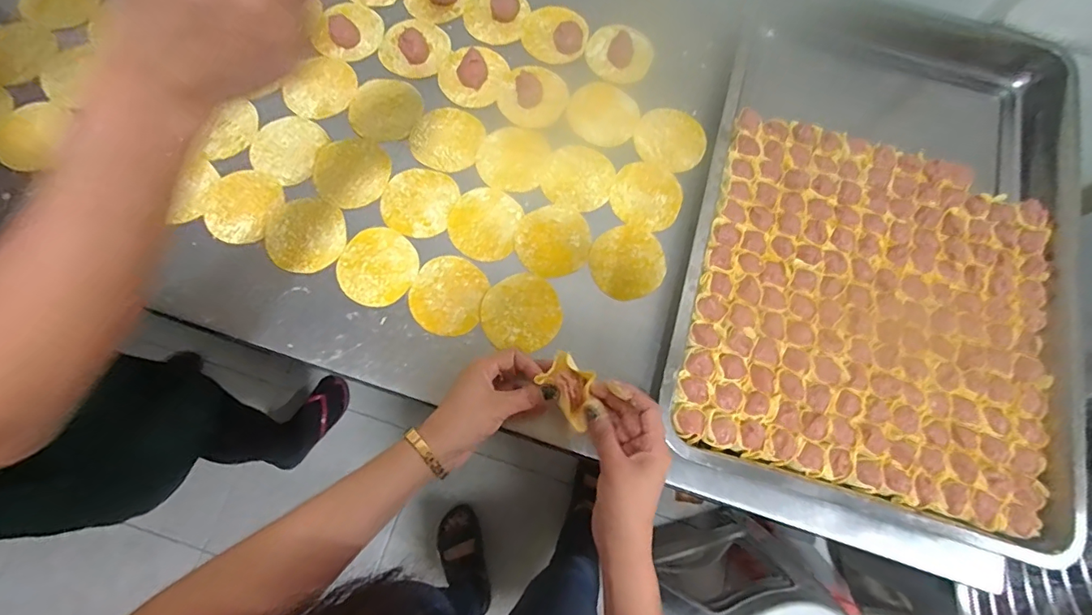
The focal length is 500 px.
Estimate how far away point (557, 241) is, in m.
0.539
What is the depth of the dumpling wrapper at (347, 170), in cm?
54.8
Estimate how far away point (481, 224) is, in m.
0.537
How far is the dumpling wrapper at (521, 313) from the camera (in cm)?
51.7
